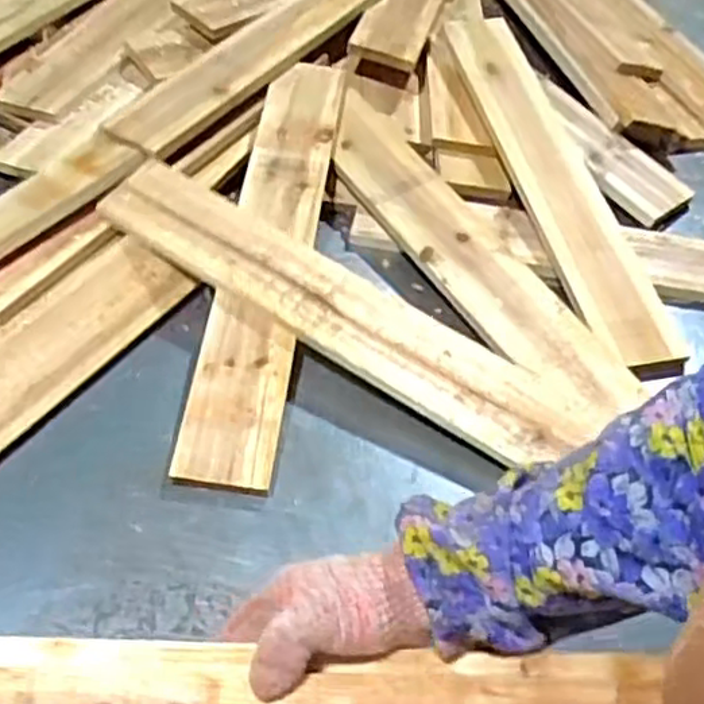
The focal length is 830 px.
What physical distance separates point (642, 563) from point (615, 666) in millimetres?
99

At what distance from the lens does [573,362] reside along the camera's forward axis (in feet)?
2.389

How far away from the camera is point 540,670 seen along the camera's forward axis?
1.612 ft

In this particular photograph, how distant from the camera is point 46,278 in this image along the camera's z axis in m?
0.746

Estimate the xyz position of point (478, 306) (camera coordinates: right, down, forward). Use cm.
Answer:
(11.5, -4.1, 75.5)

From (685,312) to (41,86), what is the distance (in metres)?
0.738

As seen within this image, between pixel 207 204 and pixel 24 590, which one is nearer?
pixel 24 590

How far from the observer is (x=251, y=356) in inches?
28.15

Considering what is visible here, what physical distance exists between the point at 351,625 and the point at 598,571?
0.446 feet

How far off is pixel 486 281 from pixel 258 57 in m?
0.375

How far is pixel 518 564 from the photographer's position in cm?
45.4

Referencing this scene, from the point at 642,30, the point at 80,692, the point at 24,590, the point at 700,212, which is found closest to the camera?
the point at 80,692

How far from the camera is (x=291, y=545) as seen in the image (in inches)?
25.24

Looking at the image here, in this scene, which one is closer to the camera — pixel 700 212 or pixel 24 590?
pixel 24 590

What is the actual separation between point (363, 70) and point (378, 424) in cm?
45.2

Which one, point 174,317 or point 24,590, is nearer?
point 24,590

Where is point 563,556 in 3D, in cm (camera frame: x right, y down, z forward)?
(11.2, 10.8, 44.3)

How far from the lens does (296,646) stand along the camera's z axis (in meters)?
0.450

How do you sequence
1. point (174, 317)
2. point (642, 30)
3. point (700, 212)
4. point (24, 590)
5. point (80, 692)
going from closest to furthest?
point (80, 692)
point (24, 590)
point (174, 317)
point (700, 212)
point (642, 30)

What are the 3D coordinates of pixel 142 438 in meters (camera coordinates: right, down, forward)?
(-0.176, 0.073, 0.698)

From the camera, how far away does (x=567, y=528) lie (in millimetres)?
445

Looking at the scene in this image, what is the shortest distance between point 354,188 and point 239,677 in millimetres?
527

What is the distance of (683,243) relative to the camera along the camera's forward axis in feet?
2.761
